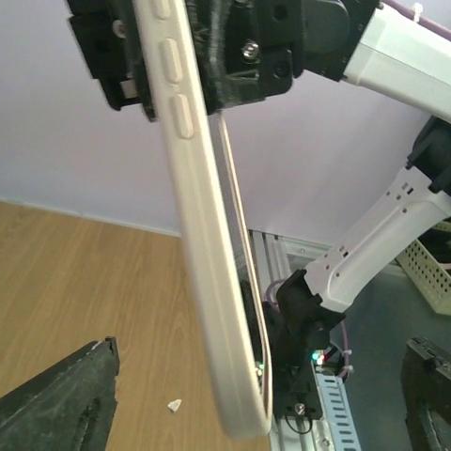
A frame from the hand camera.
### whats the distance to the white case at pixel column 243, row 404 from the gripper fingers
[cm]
Around 1.1 cm to the white case at pixel column 243, row 404.

